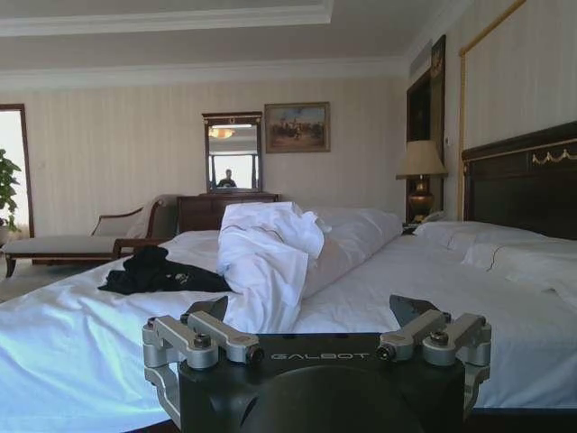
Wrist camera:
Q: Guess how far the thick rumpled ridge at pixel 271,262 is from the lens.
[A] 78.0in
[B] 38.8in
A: B
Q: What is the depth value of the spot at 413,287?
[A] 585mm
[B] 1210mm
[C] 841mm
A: B
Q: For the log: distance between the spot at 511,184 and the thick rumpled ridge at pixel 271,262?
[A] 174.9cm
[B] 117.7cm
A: A
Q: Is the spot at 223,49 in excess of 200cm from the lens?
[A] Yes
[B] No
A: A
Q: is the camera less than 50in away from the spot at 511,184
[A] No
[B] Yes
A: A
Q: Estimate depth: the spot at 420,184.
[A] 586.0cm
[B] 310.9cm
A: B
